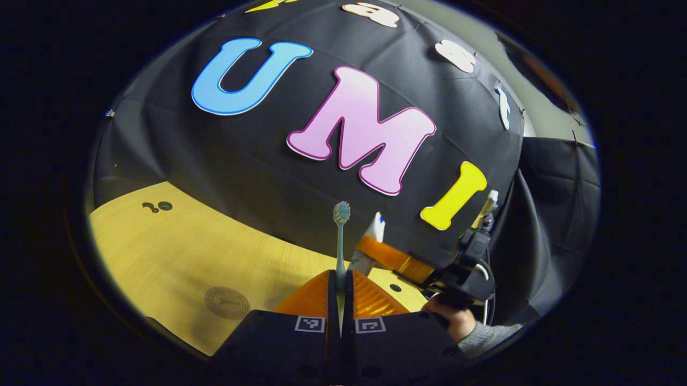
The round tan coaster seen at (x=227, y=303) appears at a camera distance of 216 millimetres.
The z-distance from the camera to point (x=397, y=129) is 428 millimetres.
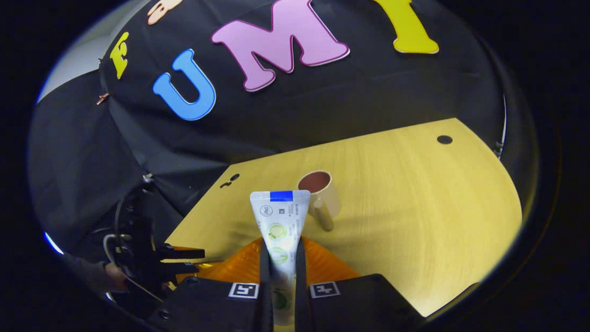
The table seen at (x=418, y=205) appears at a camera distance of 282 millimetres.
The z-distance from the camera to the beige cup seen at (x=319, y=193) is 316 millimetres.
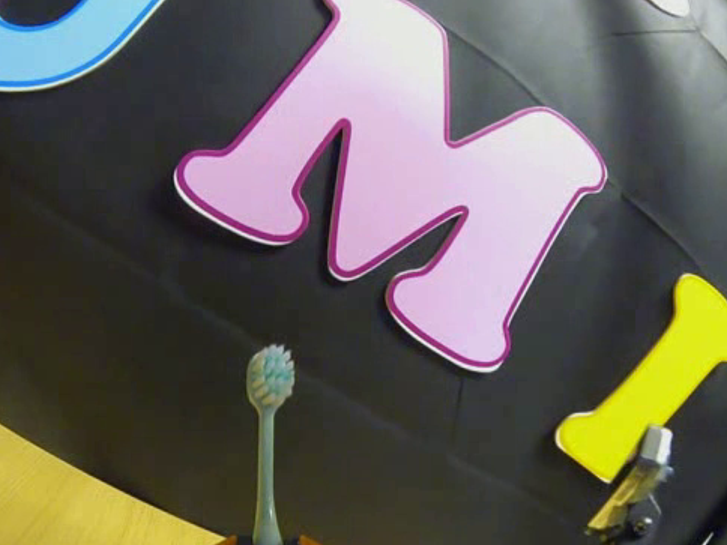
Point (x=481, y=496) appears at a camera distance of 495 millimetres.
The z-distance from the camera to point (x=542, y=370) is 480 millimetres.
